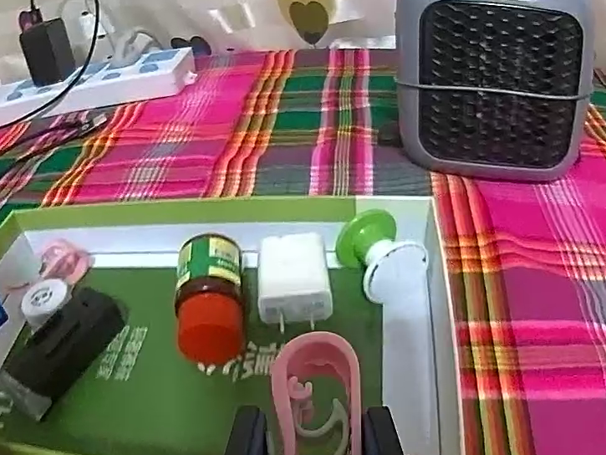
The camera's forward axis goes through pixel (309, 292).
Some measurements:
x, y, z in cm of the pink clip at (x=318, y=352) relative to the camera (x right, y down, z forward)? 0.3, 1.5, 12.6
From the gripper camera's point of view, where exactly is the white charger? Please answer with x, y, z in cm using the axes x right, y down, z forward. -0.8, -1.0, 23.0
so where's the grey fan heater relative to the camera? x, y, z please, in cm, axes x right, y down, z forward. 10.1, -13.5, 24.3
